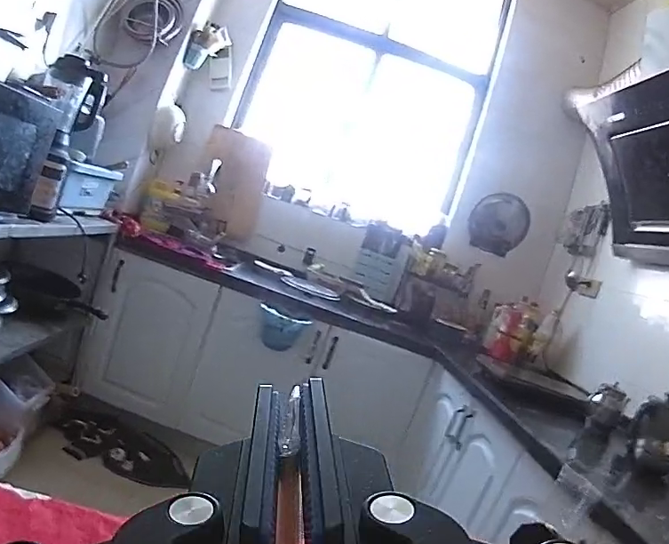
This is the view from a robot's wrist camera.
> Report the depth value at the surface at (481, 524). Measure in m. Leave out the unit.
1.20
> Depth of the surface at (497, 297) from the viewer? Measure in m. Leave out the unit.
2.49
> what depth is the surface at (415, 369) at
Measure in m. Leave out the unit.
1.99
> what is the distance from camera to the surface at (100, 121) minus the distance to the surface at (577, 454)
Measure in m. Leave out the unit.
0.73
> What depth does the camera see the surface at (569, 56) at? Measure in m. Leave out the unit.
2.54
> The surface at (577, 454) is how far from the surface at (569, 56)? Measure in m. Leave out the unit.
2.24
